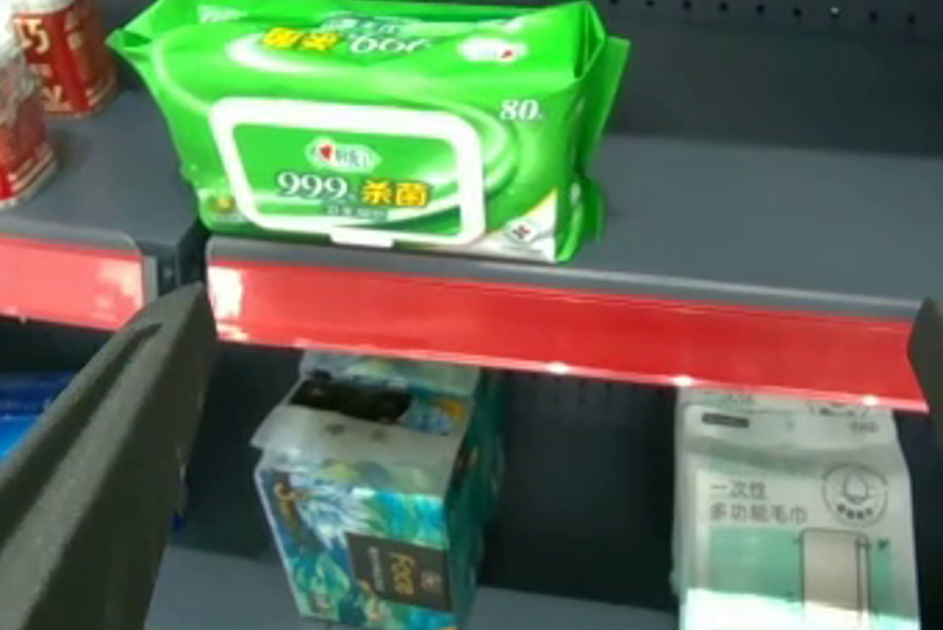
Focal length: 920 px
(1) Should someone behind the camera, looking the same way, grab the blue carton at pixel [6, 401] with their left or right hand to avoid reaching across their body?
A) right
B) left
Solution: B) left
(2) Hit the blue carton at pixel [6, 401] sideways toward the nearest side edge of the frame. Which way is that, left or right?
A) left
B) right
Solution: A) left
